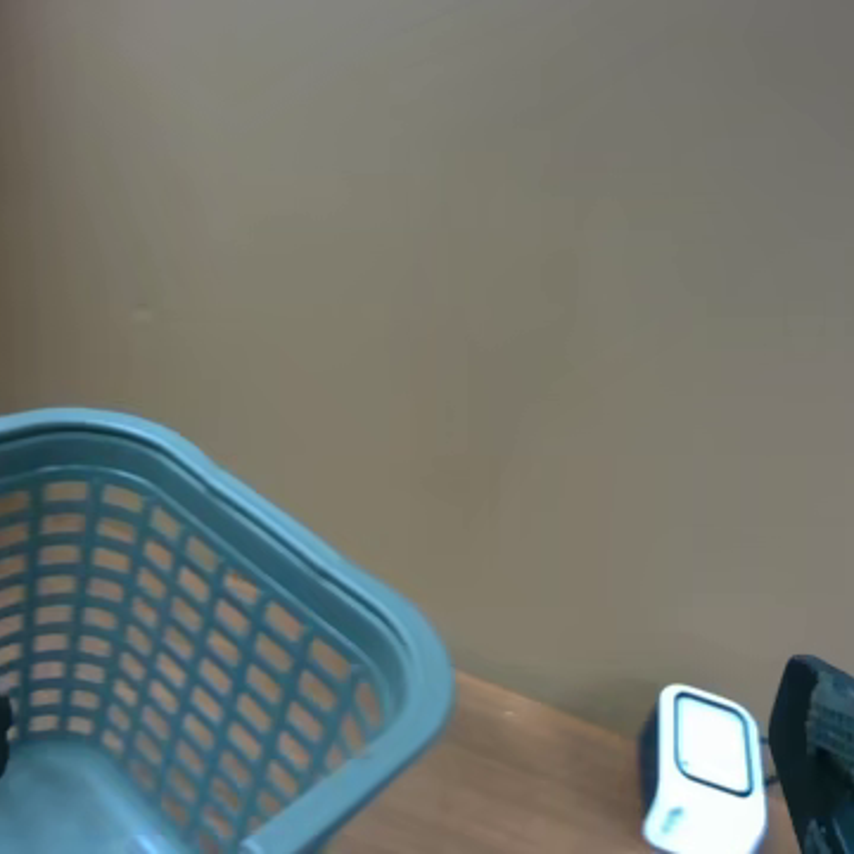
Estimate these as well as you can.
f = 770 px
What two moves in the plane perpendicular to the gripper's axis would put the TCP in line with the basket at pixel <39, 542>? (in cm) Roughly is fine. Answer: left by 22 centimeters / down by 20 centimeters
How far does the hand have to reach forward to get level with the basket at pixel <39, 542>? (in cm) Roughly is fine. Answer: 32 centimeters
